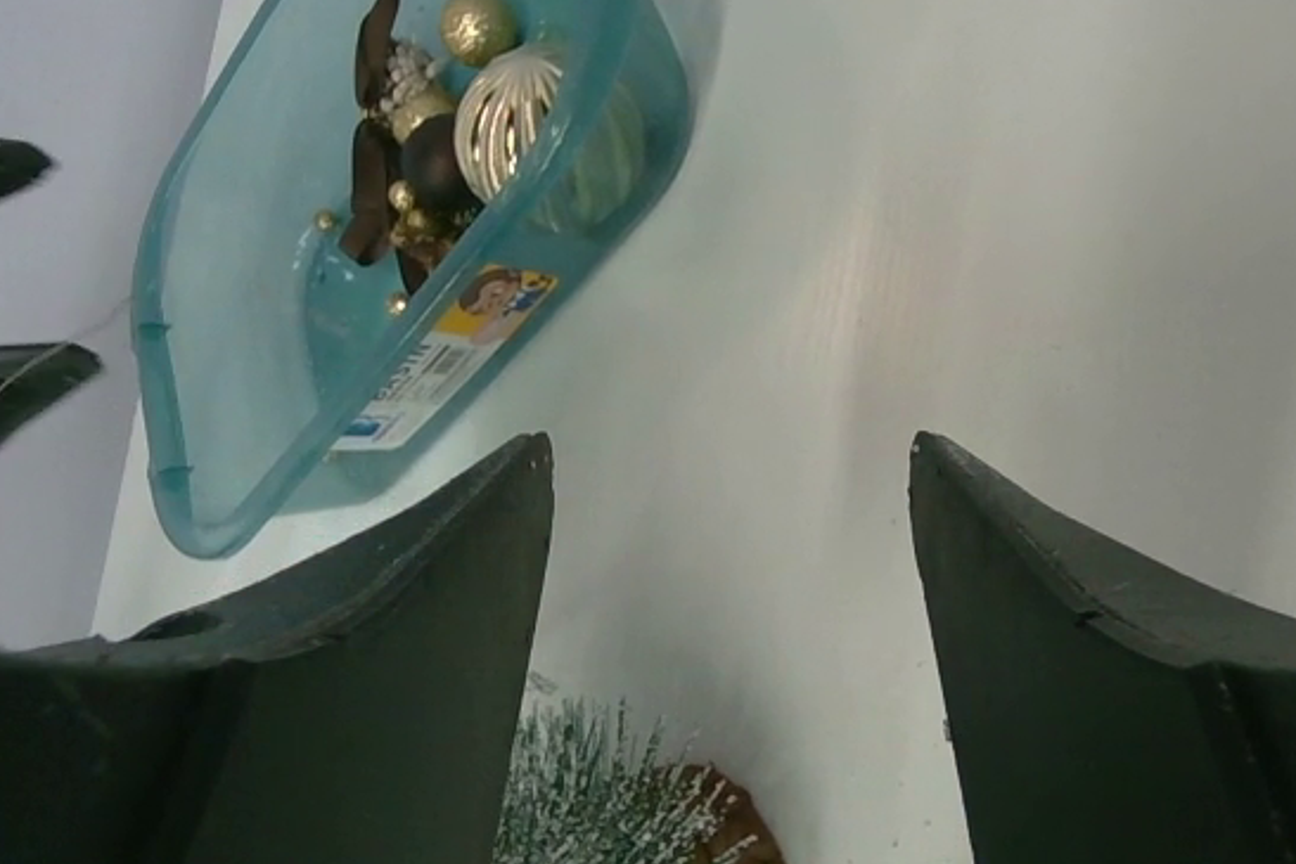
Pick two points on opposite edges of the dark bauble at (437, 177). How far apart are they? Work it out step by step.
Actual span: about 4.3 cm
Edges: (423, 124), (447, 213)
Span in pixels = sqrt((447 - 423)^2 + (213 - 124)^2) = 92 px
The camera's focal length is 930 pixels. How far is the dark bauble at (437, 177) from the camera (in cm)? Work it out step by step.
Distance = focal length * actual span / span in pixels = 930 * 4.3 / 92 = 43.5 cm
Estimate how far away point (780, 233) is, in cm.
35.1
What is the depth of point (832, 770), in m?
0.30
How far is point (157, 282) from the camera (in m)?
0.53
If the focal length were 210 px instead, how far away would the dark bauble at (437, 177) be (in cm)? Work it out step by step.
Distance = focal length * actual span / span in pixels = 210 * 4.3 / 92 = 9.8 cm
